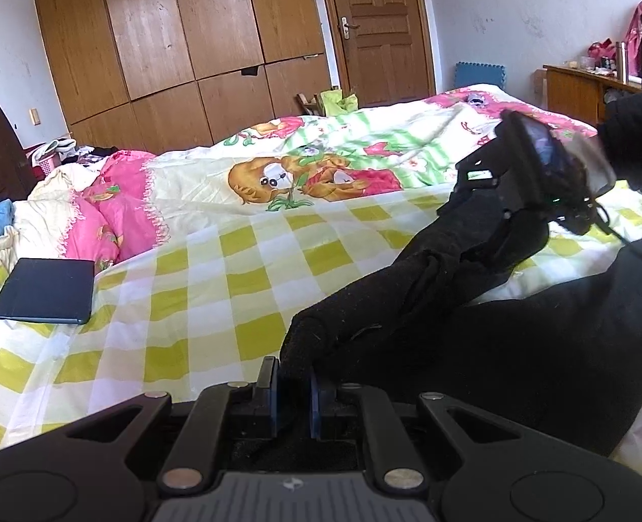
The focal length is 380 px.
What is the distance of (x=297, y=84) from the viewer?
7.298 ft

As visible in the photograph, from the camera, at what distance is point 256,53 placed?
203.3cm

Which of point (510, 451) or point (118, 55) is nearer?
point (510, 451)

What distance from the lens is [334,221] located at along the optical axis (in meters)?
0.595

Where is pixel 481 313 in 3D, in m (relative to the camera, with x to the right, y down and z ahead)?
(0.171, 0.053, 0.372)

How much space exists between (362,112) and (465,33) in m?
2.152

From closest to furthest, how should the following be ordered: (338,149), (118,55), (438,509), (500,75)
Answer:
(438,509) → (338,149) → (118,55) → (500,75)

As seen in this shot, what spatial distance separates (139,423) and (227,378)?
0.988 ft

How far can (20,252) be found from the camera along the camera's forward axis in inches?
22.80

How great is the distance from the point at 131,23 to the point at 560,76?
7.734 feet

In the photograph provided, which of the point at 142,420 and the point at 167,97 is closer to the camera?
the point at 142,420

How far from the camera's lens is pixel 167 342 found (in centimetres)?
41.1

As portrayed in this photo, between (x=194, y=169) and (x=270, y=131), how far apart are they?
1.106ft

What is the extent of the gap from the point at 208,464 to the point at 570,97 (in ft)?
6.760

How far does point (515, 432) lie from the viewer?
0.071 m

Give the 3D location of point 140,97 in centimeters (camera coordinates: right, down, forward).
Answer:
(-106.3, -99.9, 192.7)

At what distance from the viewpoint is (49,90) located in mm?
1610

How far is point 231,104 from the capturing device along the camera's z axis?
84.42 inches

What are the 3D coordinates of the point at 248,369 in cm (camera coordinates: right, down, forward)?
(-7.2, 11.0, 36.4)

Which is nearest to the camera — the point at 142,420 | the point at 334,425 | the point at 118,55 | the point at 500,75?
the point at 142,420

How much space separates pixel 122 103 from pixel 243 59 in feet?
2.554

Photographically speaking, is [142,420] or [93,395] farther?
[93,395]

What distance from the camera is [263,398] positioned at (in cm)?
10.0
